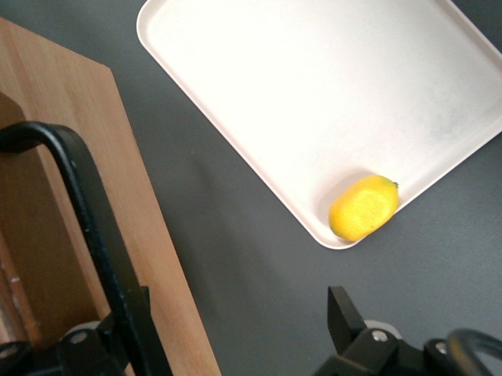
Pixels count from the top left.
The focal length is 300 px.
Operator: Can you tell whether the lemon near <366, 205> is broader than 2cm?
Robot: Yes.
